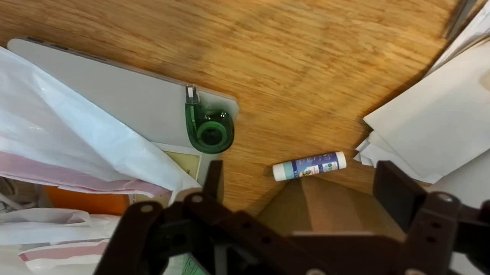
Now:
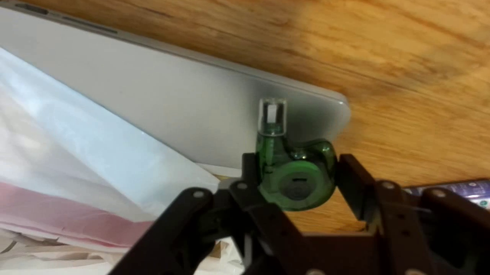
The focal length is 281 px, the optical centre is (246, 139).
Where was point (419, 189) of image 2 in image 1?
[298, 162]
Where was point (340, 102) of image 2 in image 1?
[233, 101]
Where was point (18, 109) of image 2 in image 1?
[38, 105]
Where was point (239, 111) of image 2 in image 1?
[176, 106]
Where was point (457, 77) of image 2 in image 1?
[291, 87]
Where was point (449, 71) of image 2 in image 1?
[286, 83]
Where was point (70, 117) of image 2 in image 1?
[73, 108]
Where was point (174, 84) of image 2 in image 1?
[137, 89]
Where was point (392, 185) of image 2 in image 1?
on the gripper
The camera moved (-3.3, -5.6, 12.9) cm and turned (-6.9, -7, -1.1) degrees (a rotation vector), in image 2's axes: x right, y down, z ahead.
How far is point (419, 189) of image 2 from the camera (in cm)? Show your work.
Match in image 1: (298, 162)
Lens distortion: small
Without the rotation = (298, 162) rotated by (6.9, 7, 1.1) degrees = (334, 130)
Parallax in x = 334 - 419 = -85 px
Pixels from centre = 334 - 246 = 88 px
Depth = (focal length * move right - pixels from centre * move ahead) / parallax = (281 * (-3.3) - 88 * 12.9) / (-85) = (-927.3 - 1135.2) / (-85) = -2062.5 / (-85) = 24.3 cm
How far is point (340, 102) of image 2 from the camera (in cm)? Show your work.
Match in image 1: (233, 101)
Lens distortion: small
Without the rotation = (233, 101) rotated by (6.9, 7, 1.1) degrees = (269, 66)
Parallax in x = 269 - 340 = -71 px
Pixels from centre = 269 - 246 = 23 px
Depth = (focal length * move right - pixels from centre * move ahead) / parallax = (281 * (-3.3) - 23 * 12.9) / (-71) = (-927.3 - 296.7) / (-71) = -1224 / (-71) = 17.2 cm
